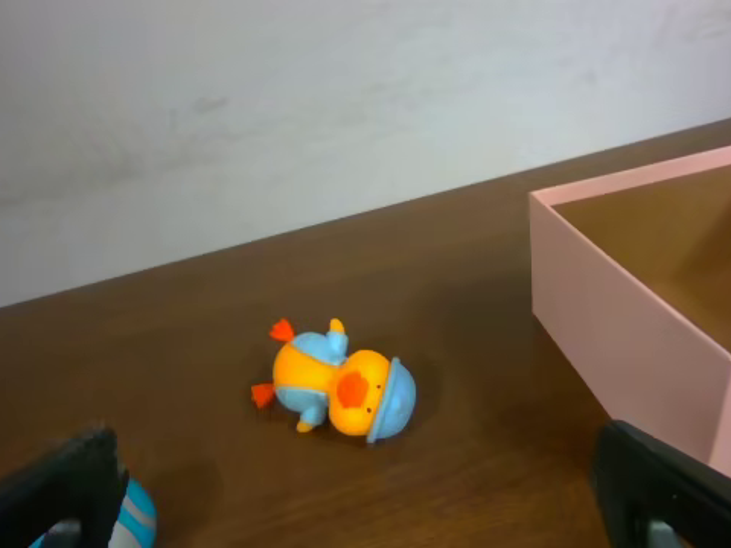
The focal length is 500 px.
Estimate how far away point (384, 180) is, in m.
0.617
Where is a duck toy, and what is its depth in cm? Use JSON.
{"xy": [352, 388], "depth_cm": 29.2}
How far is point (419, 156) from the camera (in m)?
0.611
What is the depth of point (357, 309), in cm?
44.4
